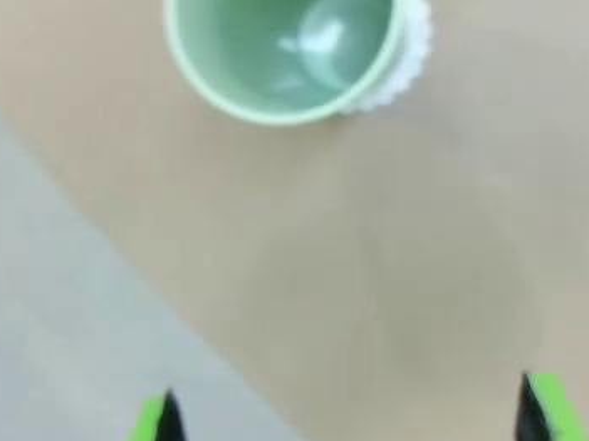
What distance is the spot at (380, 128) from the camera at? About 36.4 centimeters
Please tell me the depth of the spot at (17, 354) as seen from the camera. About 145.6 centimeters
dist the spot at (487, 190) to the spot at (353, 420)? About 18.4 centimeters
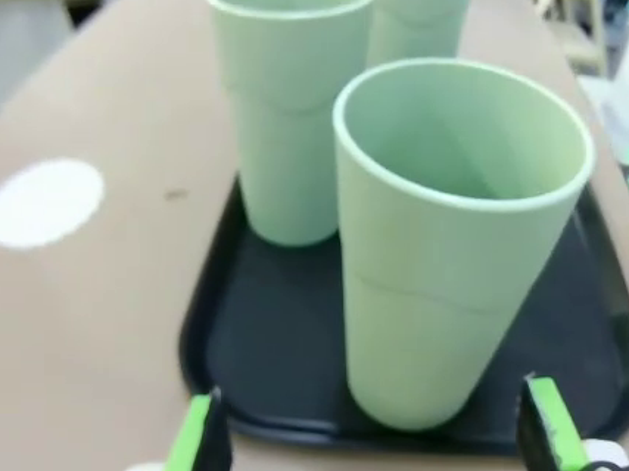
What distance is the spot at (127, 58) from the camera at? About 55.1 centimeters
Please tell me the depth of the spot at (55, 314) as seen from the camera. About 31.2 centimeters
dist the spot at (541, 131) to the spot at (2, 237)? About 36.6 centimeters
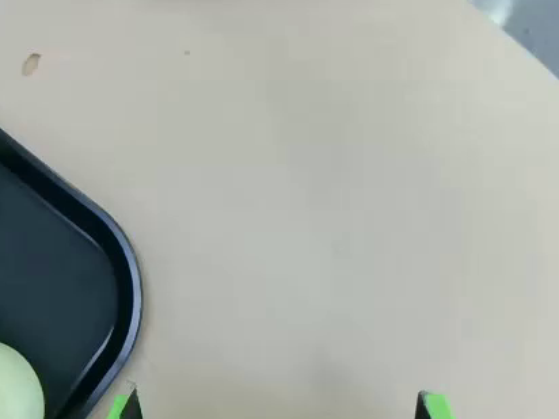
What distance is the spot at (183, 354) from the camera at? About 21.3 centimeters
Please tell me the depth of the spot at (288, 114) as seen from the camera. About 24.9 centimeters
dist the spot at (183, 354) to the spot at (136, 26)? About 17.4 centimeters
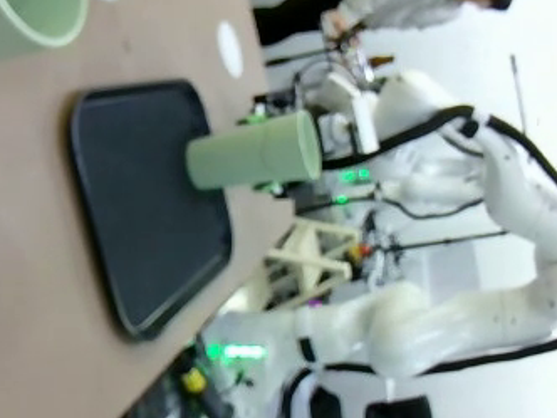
What distance is the spot at (415, 297) from the camera at? About 113.3 centimeters
Please tell me the depth of the spot at (401, 41) as seen from the camera. About 320.7 centimeters
dist the spot at (311, 209) to the spot at (277, 368)? About 167.8 centimeters
